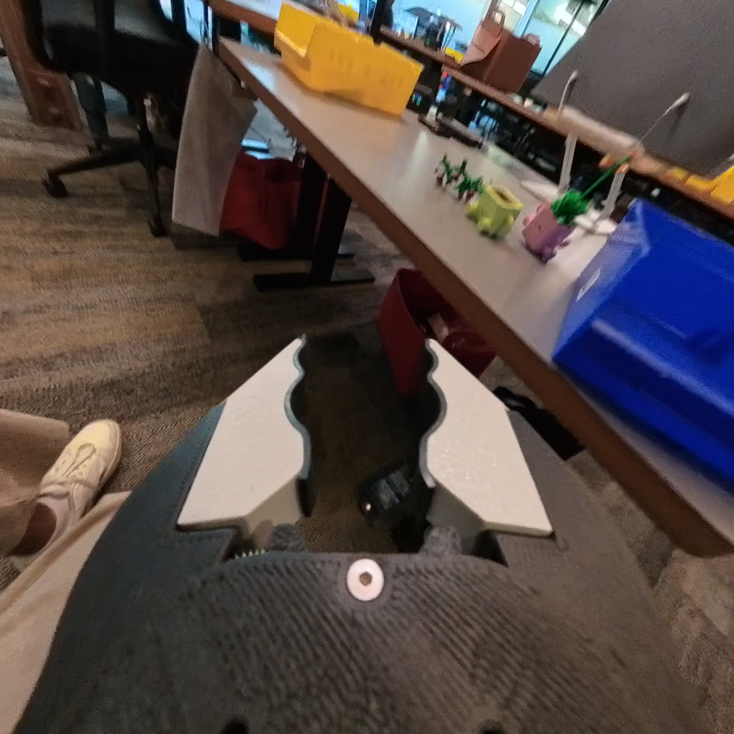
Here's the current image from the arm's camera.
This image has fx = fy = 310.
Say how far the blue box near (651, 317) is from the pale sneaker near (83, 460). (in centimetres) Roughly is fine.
102
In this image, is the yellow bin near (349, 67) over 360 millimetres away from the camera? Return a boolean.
true
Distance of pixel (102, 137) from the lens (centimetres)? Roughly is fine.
135
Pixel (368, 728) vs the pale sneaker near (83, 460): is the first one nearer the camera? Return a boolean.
true
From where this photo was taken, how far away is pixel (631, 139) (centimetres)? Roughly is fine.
55
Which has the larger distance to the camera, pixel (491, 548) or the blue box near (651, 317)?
blue box near (651, 317)
